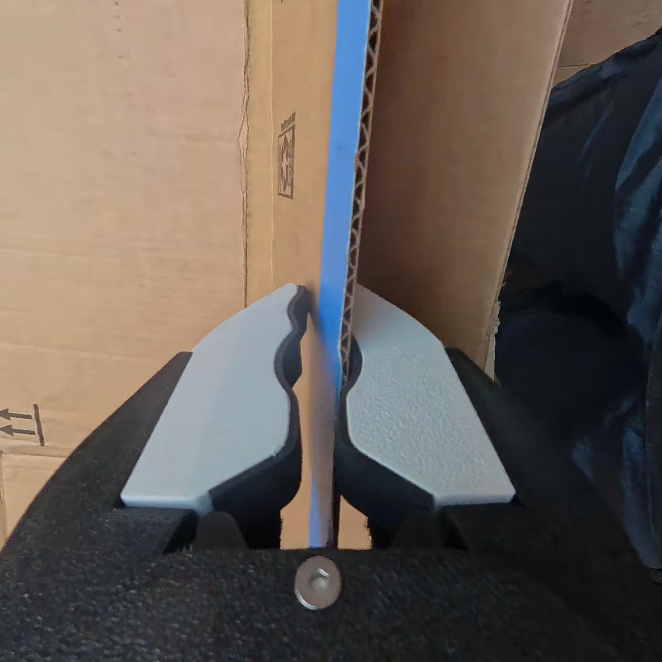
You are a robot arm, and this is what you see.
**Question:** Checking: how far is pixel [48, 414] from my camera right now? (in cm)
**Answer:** 32.7

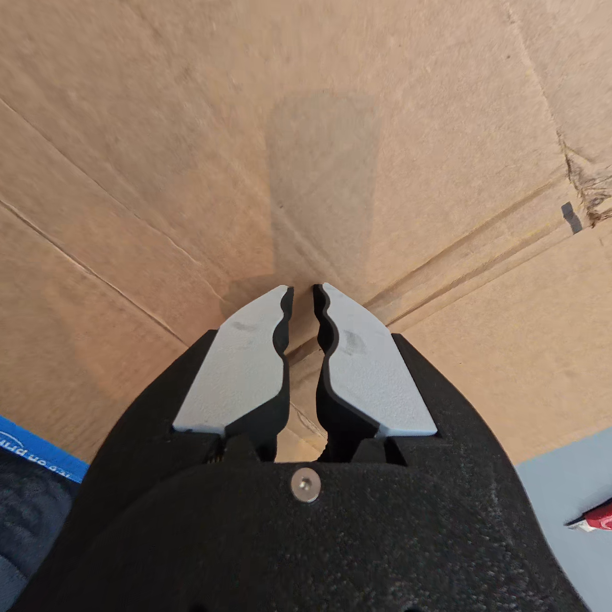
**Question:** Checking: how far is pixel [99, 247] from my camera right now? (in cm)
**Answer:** 14.6

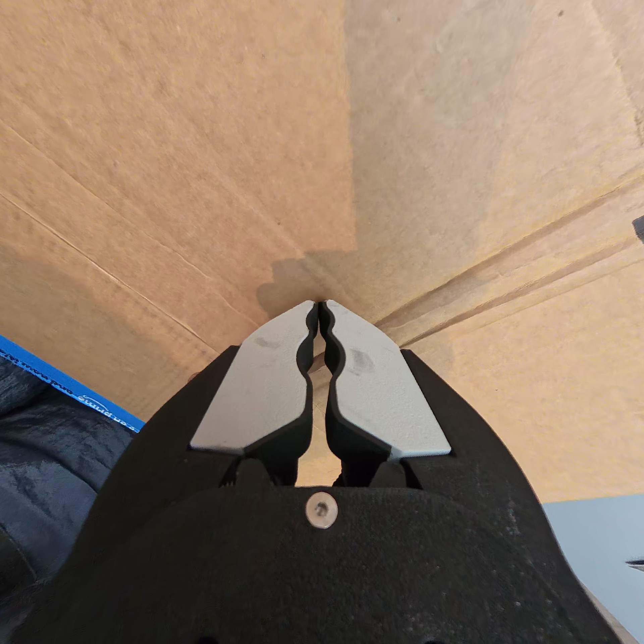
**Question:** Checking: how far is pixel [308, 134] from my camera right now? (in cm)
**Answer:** 10.0

